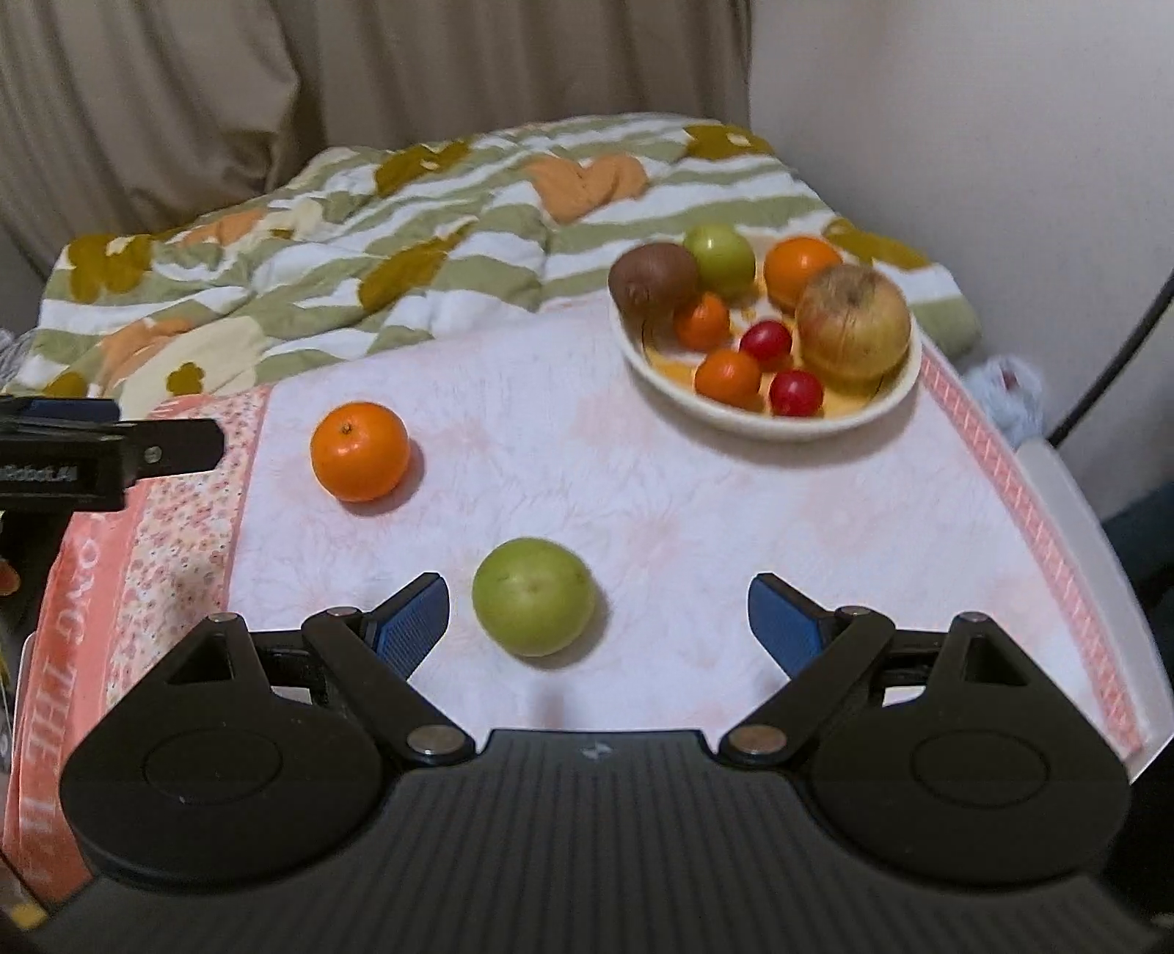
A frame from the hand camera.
> Which of the two, the green fruit or the desk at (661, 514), is further from the camera? Use a full sentence.
Between the green fruit and the desk, the one lying at greater depth is the desk.
> Check whether the width of the green fruit is under 0.8 inches. Yes or no?
no
> The bowl is how far from the camera? A rough figure will do. Use a full sentence.
As far as I can tell, the bowl is 10 inches from the camera.
